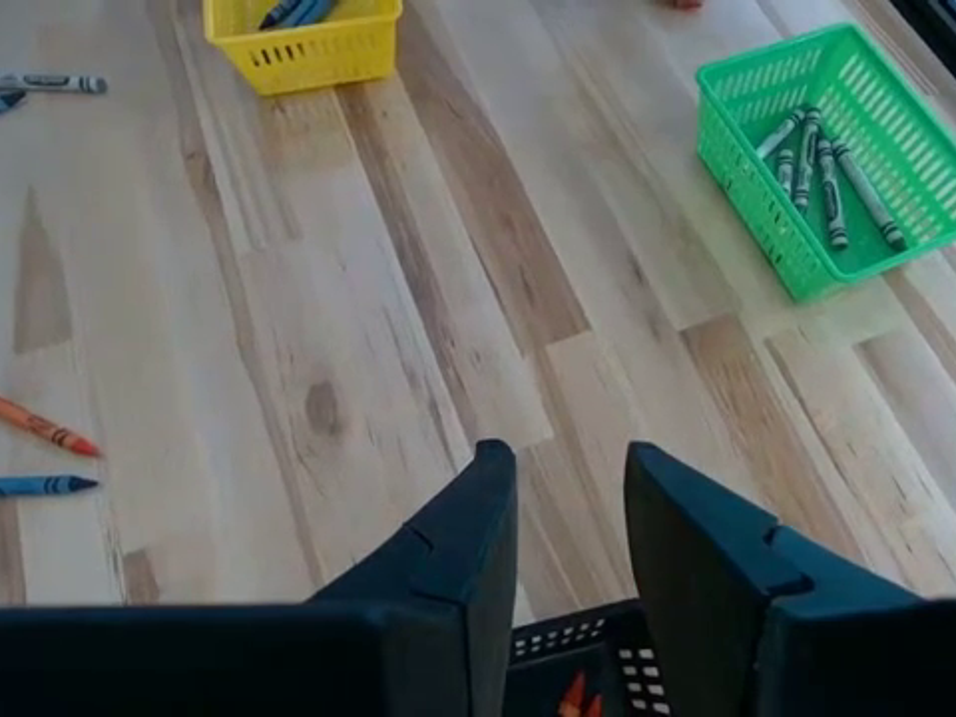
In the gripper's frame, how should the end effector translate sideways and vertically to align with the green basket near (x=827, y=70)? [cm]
right 18, up 8

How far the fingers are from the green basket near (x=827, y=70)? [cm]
40

